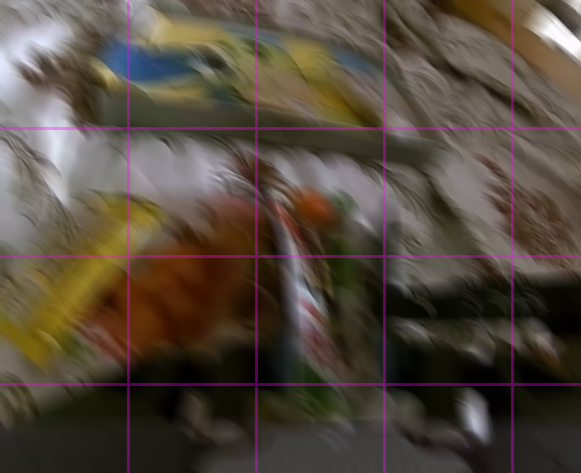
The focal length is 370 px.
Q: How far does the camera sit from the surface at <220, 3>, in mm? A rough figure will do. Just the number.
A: 503
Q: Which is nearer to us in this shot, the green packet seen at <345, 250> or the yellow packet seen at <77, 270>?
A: yellow packet
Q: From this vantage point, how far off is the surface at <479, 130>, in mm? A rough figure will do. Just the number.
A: 469
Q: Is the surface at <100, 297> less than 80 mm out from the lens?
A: Nope
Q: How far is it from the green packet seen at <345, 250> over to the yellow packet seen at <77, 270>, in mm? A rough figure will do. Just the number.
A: 184
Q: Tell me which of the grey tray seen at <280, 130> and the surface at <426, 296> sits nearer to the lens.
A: surface at <426, 296>
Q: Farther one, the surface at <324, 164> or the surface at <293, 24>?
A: surface at <293, 24>
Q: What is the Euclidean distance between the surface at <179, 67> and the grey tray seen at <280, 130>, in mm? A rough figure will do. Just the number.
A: 166
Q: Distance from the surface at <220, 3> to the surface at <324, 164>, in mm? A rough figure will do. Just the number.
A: 378
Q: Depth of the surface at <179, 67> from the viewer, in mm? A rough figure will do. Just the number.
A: 374
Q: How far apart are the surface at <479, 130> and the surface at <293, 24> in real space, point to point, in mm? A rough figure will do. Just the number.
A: 348
